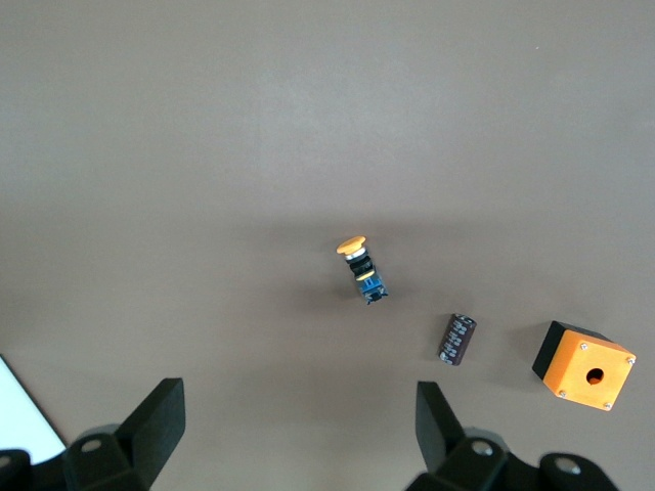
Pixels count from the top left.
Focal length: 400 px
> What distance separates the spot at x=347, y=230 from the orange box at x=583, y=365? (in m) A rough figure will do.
About 0.32m apart.
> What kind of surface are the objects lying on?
They are lying on a plain, smooth, greyish-beige surface.
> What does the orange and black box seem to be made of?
It seems to be made of plastic, with small metal screws in its corners.
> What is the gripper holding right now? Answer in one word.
Nothing
